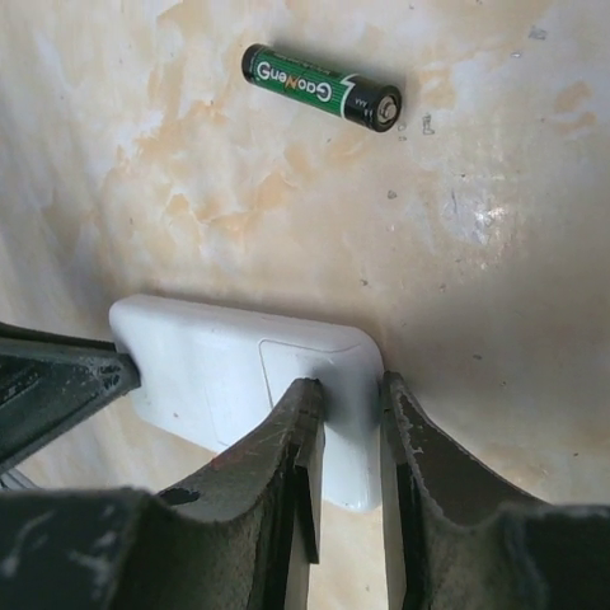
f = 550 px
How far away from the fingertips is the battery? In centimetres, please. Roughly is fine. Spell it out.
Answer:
seven centimetres
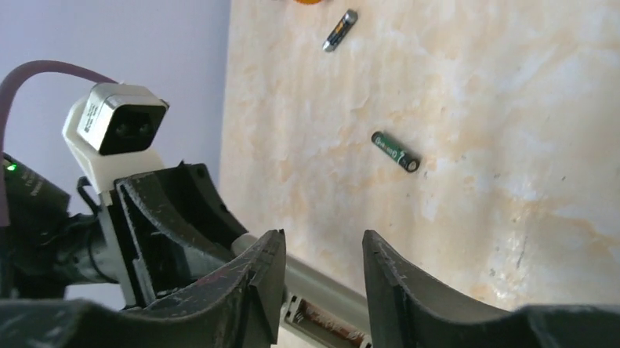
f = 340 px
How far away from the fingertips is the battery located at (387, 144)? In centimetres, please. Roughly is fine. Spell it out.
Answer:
ten centimetres
